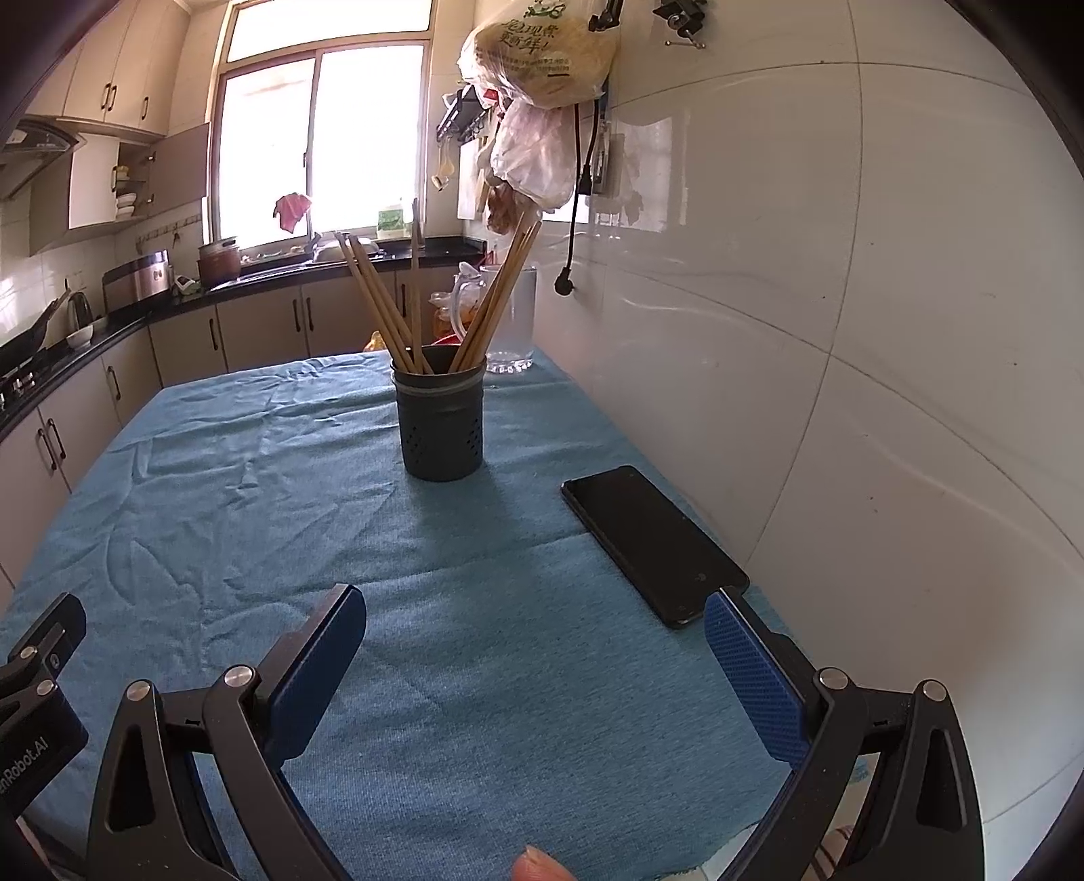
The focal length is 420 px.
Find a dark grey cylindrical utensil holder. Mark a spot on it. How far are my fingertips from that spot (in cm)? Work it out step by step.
Where the fingertips would meet: pixel (537, 583), depth ≈ 12.9 cm
Dark grey cylindrical utensil holder: pixel (438, 408), depth ≈ 32.1 cm
Ahead = object depth − fingertip depth = 32.1 − 12.9 = 19.2 cm
Right of the fingertips ≈ -7.7 cm
Down from the fingertips ≈ -8.4 cm
Distance = √(ahead² + right² + down²) = √(19.2² + (-7.7)² + (-8.4)²) = 22.3 cm
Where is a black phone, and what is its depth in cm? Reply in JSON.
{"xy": [668, 558], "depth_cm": 28.3}
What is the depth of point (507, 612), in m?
0.249
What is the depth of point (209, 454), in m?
0.367
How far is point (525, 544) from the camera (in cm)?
30.2
